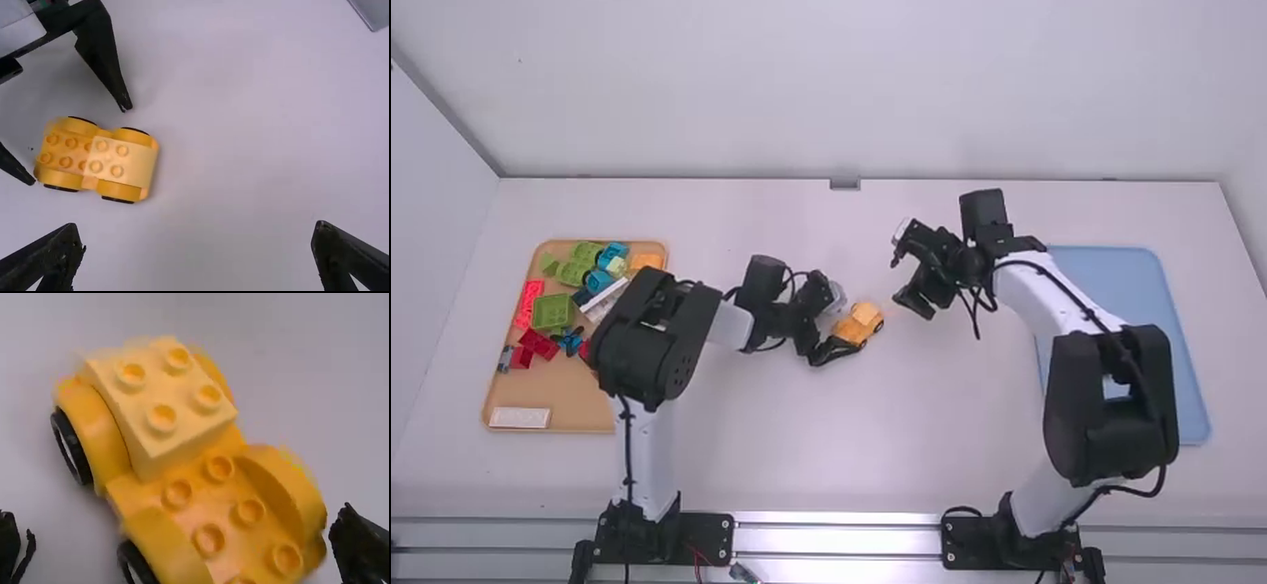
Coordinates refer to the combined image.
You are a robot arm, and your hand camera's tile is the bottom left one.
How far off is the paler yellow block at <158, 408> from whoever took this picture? 9.1 centimetres, roughly.
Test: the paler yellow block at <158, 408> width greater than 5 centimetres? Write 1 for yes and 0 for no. 0
